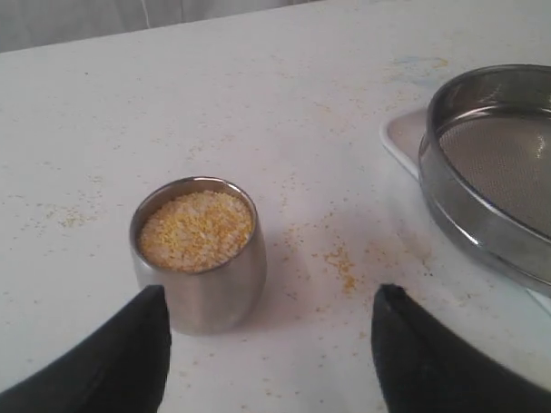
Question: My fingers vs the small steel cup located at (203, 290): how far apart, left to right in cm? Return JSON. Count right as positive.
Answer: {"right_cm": -3.2}

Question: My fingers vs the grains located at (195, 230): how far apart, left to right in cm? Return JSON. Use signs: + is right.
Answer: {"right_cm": -3.8}

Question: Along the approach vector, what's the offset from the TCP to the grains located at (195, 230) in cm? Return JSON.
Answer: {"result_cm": 11.4}

